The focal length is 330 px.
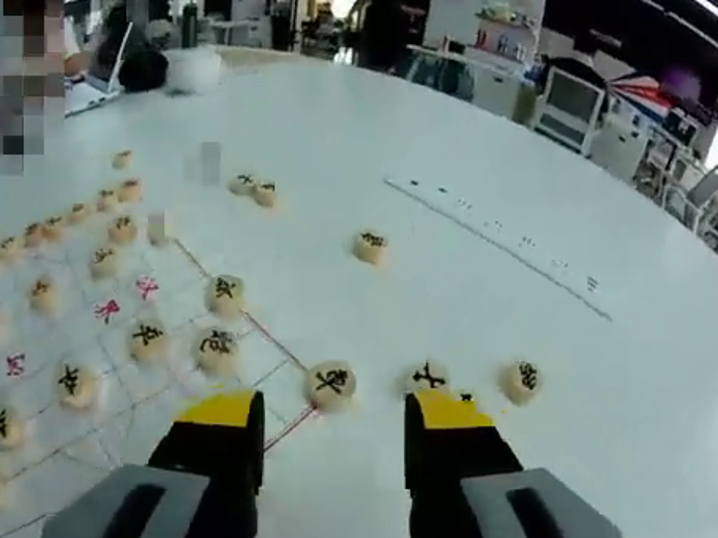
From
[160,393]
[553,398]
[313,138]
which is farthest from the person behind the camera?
[313,138]

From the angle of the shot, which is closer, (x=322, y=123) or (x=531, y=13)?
(x=322, y=123)

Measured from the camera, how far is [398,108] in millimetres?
613

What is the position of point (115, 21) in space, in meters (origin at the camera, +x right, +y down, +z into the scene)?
(-0.600, -0.608, 0.485)

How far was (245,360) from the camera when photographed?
18.0cm

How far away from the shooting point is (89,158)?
0.319 meters

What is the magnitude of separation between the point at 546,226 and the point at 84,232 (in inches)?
19.30

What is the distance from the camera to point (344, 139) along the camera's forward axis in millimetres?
442

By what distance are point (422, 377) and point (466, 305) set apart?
0.083 metres

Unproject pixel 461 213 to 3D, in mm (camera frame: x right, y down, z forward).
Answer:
(109, -57, 338)

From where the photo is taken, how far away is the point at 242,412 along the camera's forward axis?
0.090 m

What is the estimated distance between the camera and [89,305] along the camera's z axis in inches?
6.90

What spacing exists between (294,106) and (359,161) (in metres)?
0.241

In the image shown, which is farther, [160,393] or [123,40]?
[123,40]

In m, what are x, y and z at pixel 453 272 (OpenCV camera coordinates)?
(0.078, 0.003, 0.268)

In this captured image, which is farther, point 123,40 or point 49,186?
point 123,40

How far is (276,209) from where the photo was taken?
294mm

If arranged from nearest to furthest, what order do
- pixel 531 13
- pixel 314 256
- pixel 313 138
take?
pixel 314 256
pixel 313 138
pixel 531 13

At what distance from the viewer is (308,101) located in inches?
22.19

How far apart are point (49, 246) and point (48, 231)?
1.7 centimetres

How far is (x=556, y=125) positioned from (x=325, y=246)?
2465 mm

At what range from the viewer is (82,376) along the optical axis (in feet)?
0.428

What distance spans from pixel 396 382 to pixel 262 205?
0.648ft
